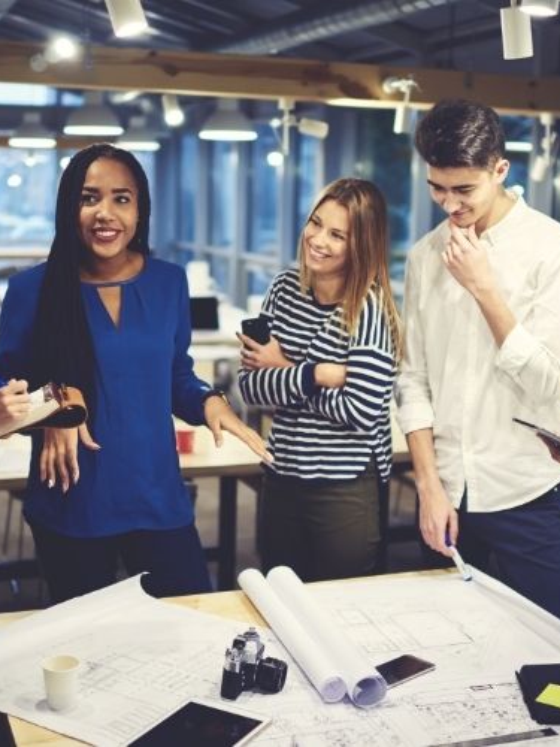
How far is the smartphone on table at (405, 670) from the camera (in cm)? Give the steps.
Endpoints: (386, 683), (433, 663)
Actual span ≈ 10.1 cm
Span in the image = √((433 - 386)² + (683 - 663)²) = 51 px
Focal length ≈ 1040 px
Distance from the camera = focal length · actual span / span in the image = 1040 · 10.1 / 51 = 206.0 cm
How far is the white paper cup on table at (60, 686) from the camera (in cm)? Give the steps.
Endpoints: (60, 654), (60, 711)
Actual span ≈ 10.0 cm
Span in the image = 711 - 654 = 57 px
Distance from the camera = focal length · actual span / span in the image = 1040 · 10.0 / 57 = 182.5 cm
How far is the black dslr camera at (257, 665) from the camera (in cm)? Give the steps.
Endpoints: (254, 628), (255, 692)
Actual span ≈ 12.0 cm
Span in the image = √((255 - 254)² + (692 - 628)²) = 64 px
Distance from the camera = focal length · actual span / span in the image = 1040 · 12.0 / 64 = 195.0 cm
